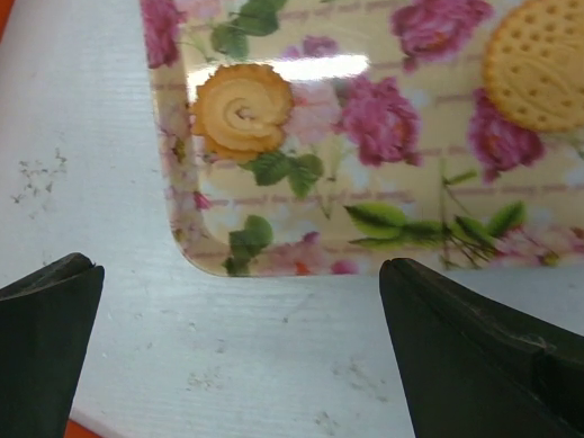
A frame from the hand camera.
How far away does the flowered tray located at <402, 175> sit from the point where this was shot?
(1) 19.8 centimetres
(2) 29.9 centimetres
-> (1) 19.8 centimetres
Estimate depth: the yellow swirl cookie located at <243, 98>.
(1) 71.7 centimetres
(2) 20.0 centimetres
(3) 135.9 centimetres
(4) 37.9 centimetres
-> (2) 20.0 centimetres
What is the lateral distance, with direction, from the gripper tips to the yellow swirl cookie located at <243, 98>?
-> 0.1 centimetres right
Where does the flowered tray located at <402, 175> sit, left or right, with respect to the gripper?
(1) left
(2) right
-> (2) right
